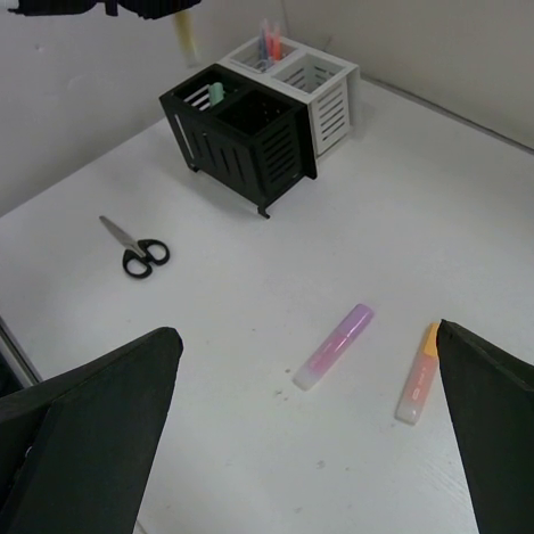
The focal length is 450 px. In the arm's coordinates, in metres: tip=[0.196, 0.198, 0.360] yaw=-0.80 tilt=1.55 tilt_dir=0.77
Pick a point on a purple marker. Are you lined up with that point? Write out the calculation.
Purple marker: at (358, 319)
Where the gripper would land, going straight down: (350, 524)
Gap right in the picture ≈ 0.020 m
Gap up in the picture ≈ 0.213 m
Picture right, in the arm's axes = (cos(yaw), sin(yaw)) = (cos(-0.80), sin(-0.80)) = (0.697, -0.717)
Picture up, in the arm's axes = (-sin(yaw), cos(yaw)) = (0.717, 0.697)
Move = gap right × picture right + gap up × picture up = 0.020 × (0.697, -0.717) + 0.213 × (0.717, 0.697) = (0.167, 0.134) m
Goal = tip + move = (0.196, 0.198) + (0.167, 0.134) = (0.363, 0.332) m
Length of the move = √(0.167² + 0.134²) = 0.214 m
Lined up (within 0.02 m)? 0.214 ≥ 0.02, so no
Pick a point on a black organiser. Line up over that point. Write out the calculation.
Black organiser: at (251, 141)
Where the gripper would land, going straight down: (350, 524)
Gap right in the picture ≈ -0.096 m
Gap up in the picture ≈ 0.392 m
Picture right, in the arm's axes = (cos(yaw), sin(yaw)) = (cos(-0.80), sin(-0.80)) = (0.697, -0.717)
Picture up, in the arm's axes = (-sin(yaw), cos(yaw)) = (0.717, 0.697)
Move = gap right × picture right + gap up × picture up = -0.096 × (0.697, -0.717) + 0.392 × (0.717, 0.697) = (0.214, 0.342) m
Goal = tip + move = (0.196, 0.198) + (0.214, 0.342) = (0.410, 0.540) m
Length of the move = √(0.214² + 0.342²) = 0.403 m
Lined up before the move (within 0.02 m)? 0.403 ≥ 0.02, so no
